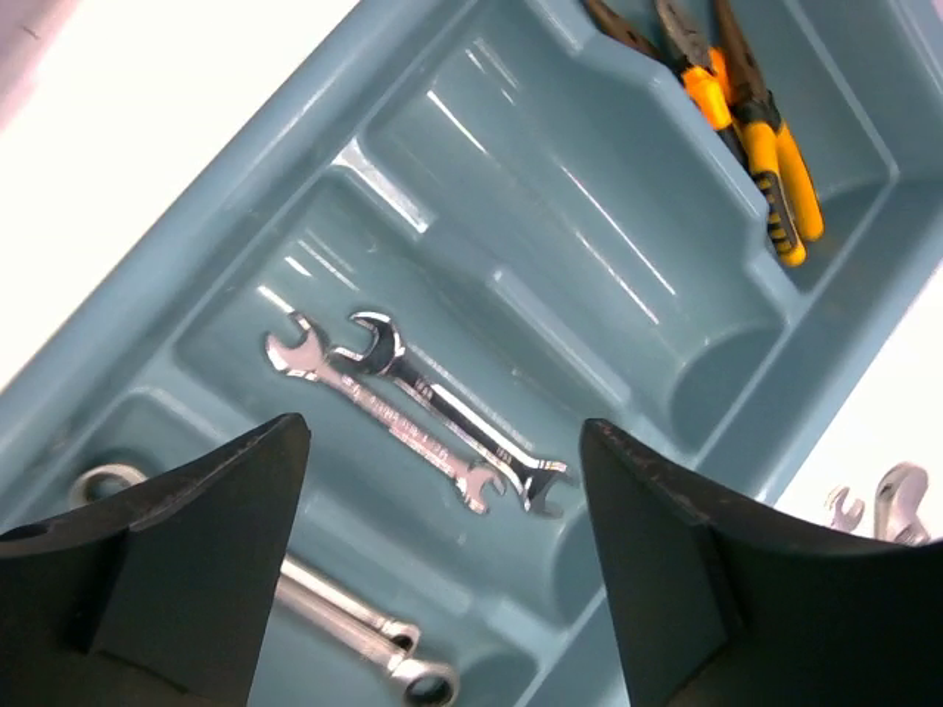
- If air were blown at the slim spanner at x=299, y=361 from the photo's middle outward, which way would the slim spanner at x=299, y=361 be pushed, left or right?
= left
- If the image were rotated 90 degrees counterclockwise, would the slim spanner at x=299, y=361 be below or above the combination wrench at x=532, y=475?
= below
